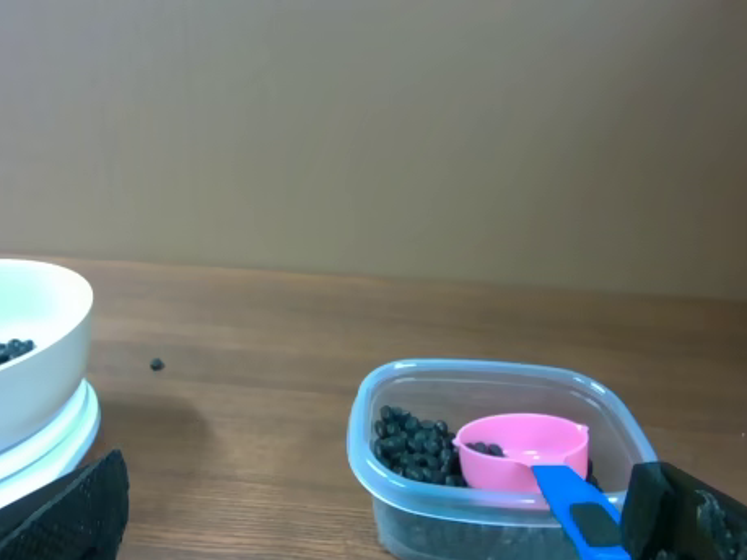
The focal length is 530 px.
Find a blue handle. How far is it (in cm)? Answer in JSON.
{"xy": [565, 489], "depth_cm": 23.7}
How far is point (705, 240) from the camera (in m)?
0.62
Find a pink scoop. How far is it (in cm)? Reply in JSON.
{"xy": [544, 440], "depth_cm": 32.6}
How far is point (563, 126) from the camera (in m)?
0.56
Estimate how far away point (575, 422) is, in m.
0.34
